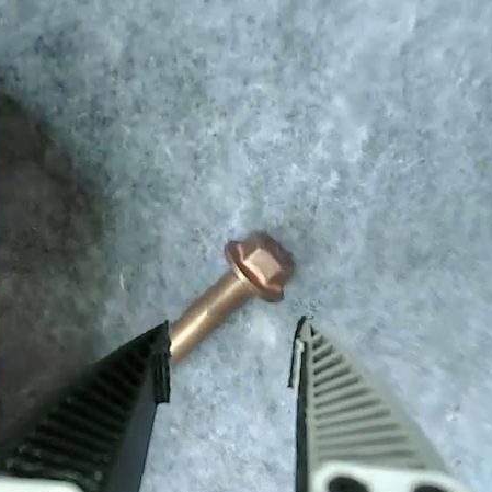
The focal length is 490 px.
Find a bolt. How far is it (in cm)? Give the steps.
Location: (228, 289)
Opposite edges: (180, 316), (287, 250)
Span in pixels = √((287 − 180)² + (316 − 250)²) = 126 px
Real span ≈ 3.7 cm
Depth = focal length × real span / span in pixels = 490 × 3.7 / 126 = 14.4 cm
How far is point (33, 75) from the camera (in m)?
0.12
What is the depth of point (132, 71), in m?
0.12
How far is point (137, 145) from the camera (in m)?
0.12
